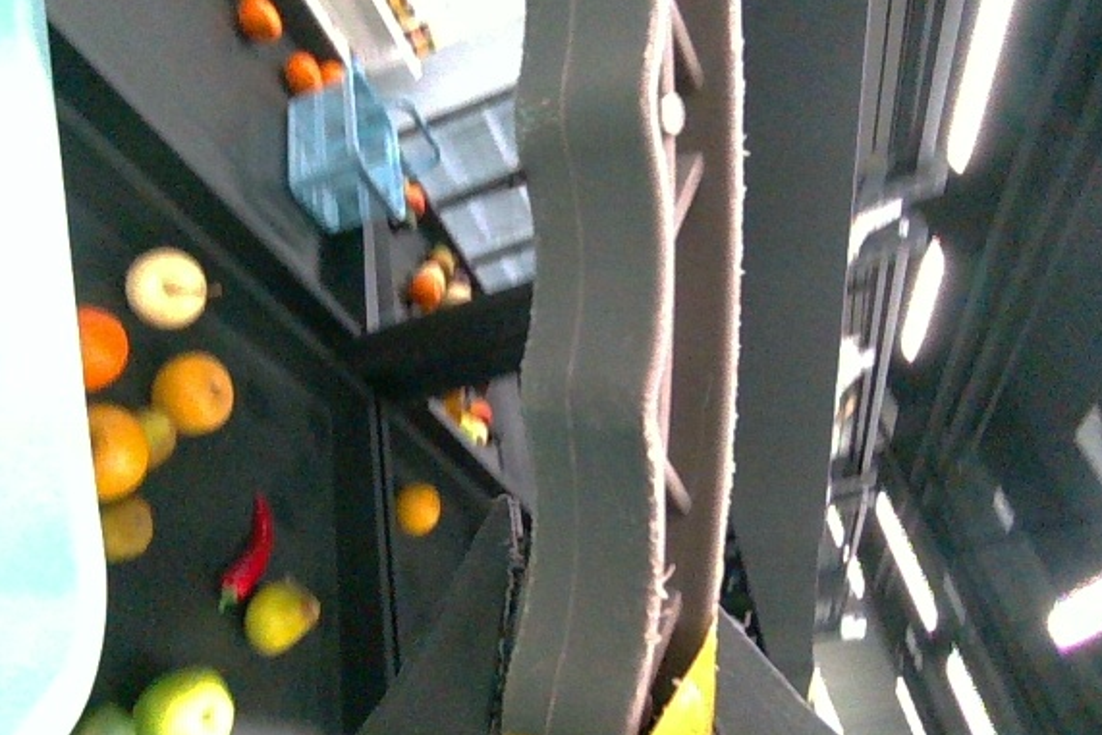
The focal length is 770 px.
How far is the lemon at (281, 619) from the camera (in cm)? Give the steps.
Real size ≈ 6.6 cm
Edges: (256, 595), (300, 638)
Apparent size = √((300 - 256)² + (638 - 595)²) = 62 px
Distance from the camera = focal length · real size / apparent size = 770 · 6.6 / 62 = 82.0 cm
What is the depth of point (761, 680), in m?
0.068
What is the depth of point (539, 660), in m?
0.061
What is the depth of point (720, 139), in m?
0.064
